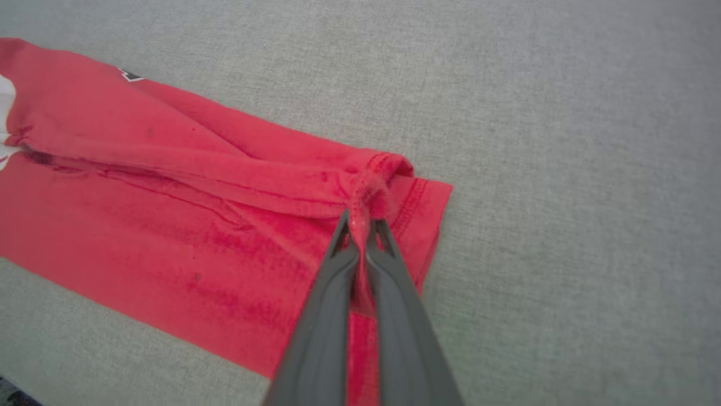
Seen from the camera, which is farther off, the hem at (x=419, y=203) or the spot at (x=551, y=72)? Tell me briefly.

Probably the spot at (x=551, y=72).

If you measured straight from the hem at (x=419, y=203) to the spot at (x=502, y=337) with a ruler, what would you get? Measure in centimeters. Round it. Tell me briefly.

Looks like 8 centimetres.

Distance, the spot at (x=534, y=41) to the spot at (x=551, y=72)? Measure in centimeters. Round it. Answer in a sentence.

That's roughly 3 centimetres.

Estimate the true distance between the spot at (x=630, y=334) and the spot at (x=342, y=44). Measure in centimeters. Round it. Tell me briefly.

Looks like 24 centimetres.

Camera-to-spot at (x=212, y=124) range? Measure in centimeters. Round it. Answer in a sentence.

Its depth is about 18 centimetres.

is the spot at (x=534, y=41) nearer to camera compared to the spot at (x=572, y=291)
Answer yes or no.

no

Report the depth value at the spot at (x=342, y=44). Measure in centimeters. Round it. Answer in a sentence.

The camera is 20 centimetres from the spot at (x=342, y=44).

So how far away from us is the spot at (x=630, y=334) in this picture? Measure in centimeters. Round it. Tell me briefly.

Approximately 12 centimetres.

